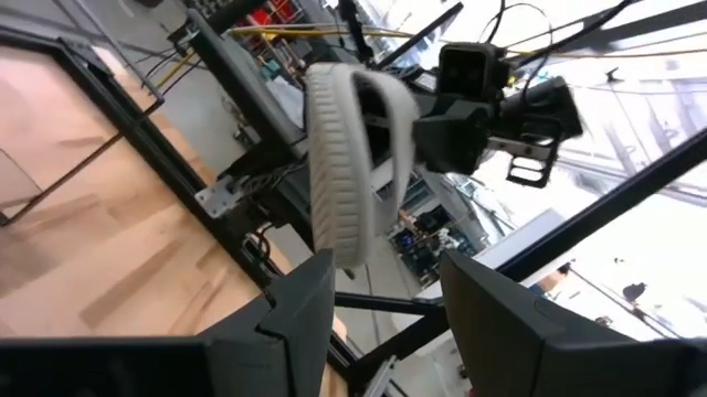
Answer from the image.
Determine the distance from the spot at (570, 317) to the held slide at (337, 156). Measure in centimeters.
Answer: around 14.1 centimetres
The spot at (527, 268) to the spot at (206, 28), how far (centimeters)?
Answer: around 93.4 centimetres
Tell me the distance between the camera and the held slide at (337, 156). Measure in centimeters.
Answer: around 18.9 centimetres
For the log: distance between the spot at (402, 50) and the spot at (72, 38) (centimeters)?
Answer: around 76.7 centimetres
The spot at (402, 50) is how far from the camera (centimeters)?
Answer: around 102.7 centimetres
